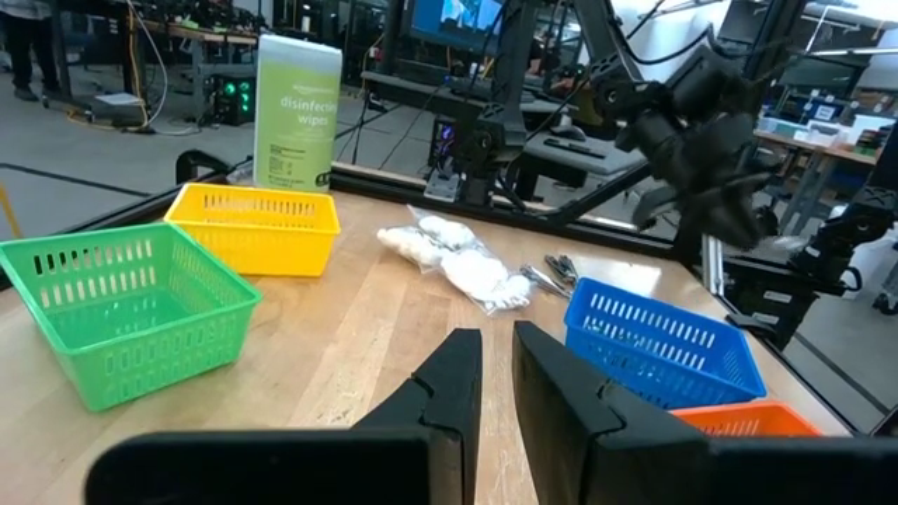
After turning this image 90 degrees to the left, is the orange tray at (759, 418) in the bottom or top half?
1) top
2) bottom
1) top
If the camera pans left, will the blue tray at (665, 335) drift toward the middle of the frame?
1) yes
2) no
2) no
Which side of the frame, right or left, holds the blue tray at (665, 335)?
1) left
2) right
2) right
